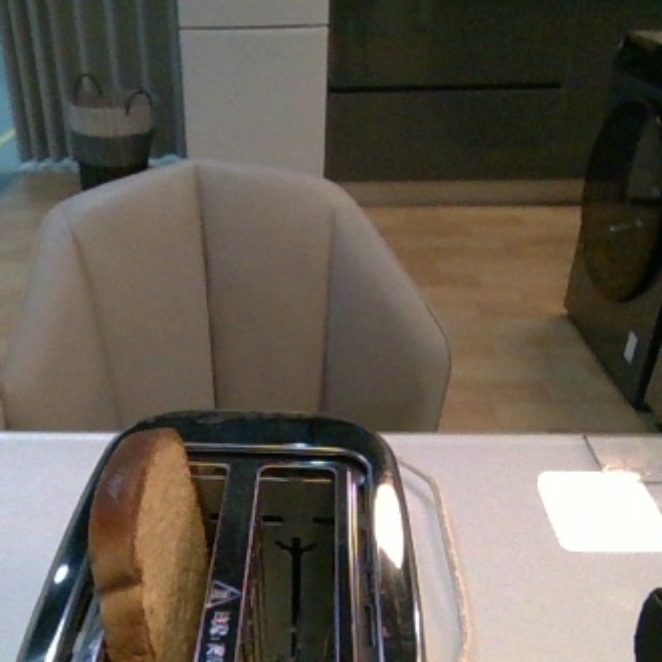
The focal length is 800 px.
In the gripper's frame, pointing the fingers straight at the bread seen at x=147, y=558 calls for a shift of 4 cm left and 12 cm down.
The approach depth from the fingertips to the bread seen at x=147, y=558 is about 16 cm.
